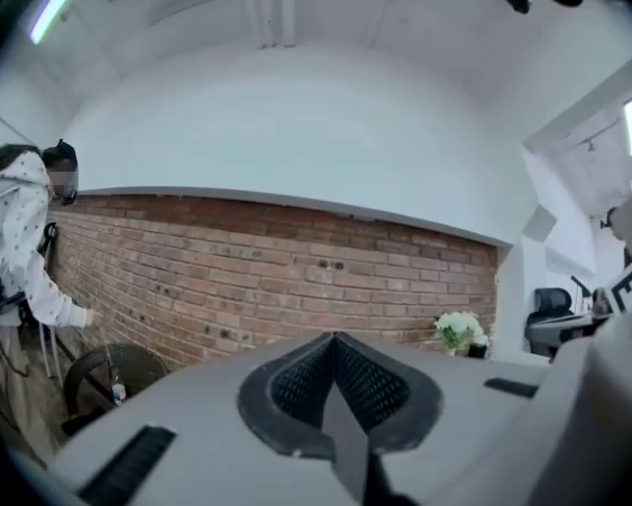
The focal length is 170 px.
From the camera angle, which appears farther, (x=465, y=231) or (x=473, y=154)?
(x=473, y=154)

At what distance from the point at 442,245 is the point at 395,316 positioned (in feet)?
1.50

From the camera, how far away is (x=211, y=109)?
2.206ft

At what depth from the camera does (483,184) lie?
0.68 meters

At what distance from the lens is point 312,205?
678 millimetres

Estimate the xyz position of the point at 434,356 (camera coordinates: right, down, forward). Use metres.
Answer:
(0.056, 0.050, 0.063)

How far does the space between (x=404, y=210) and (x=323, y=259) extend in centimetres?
39.8

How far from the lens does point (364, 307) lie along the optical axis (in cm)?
69.7

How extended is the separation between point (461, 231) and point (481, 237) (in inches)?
6.79

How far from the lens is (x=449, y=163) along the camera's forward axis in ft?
2.22

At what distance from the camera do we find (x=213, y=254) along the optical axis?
71.2 centimetres

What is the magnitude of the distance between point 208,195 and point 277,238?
378 millimetres

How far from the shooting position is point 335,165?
2.102 feet

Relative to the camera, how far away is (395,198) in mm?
631

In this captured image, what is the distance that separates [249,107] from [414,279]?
47.01 inches

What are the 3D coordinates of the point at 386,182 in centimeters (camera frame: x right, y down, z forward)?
(29.4, -29.8, 64.0)

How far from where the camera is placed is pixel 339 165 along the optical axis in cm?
64.1

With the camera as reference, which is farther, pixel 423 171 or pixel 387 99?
pixel 387 99

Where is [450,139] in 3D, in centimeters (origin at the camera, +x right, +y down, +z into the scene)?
(78.8, -67.6, 70.6)

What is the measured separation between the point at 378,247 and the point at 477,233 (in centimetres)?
53.8
